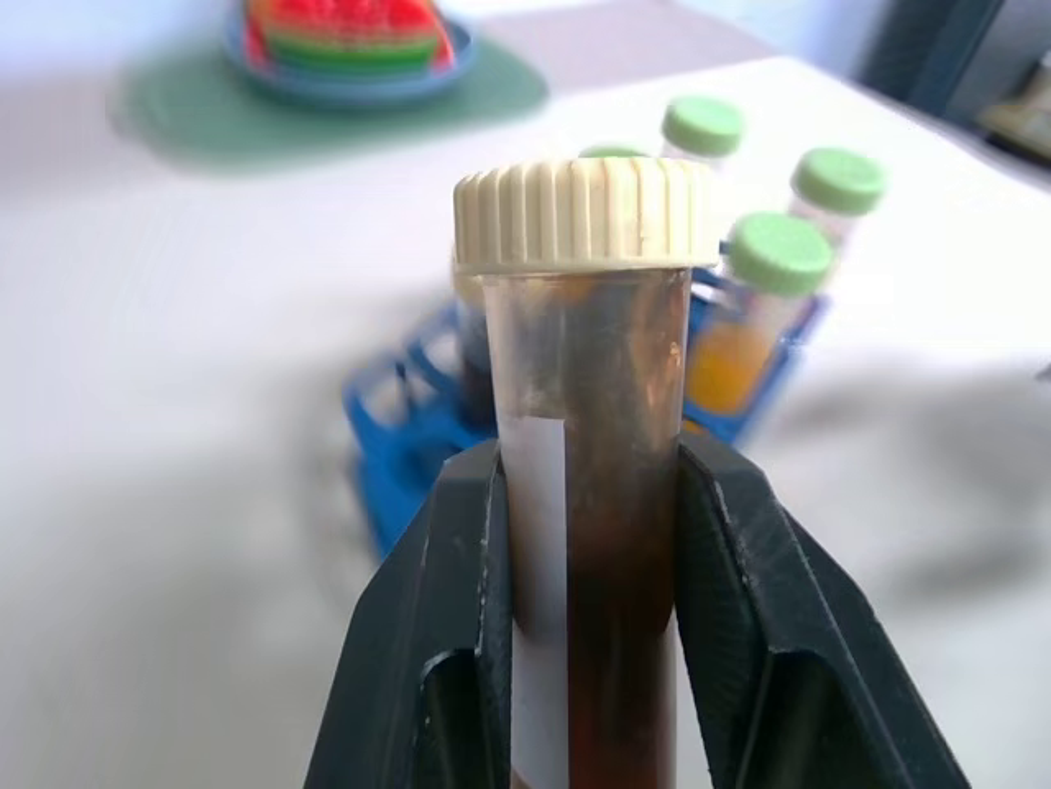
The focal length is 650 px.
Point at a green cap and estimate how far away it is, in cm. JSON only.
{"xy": [838, 179], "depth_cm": 25.3}
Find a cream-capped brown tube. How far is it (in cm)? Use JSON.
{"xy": [582, 247], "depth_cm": 7.2}
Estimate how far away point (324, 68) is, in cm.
46.3
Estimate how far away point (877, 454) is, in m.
0.314
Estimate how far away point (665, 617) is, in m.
0.087
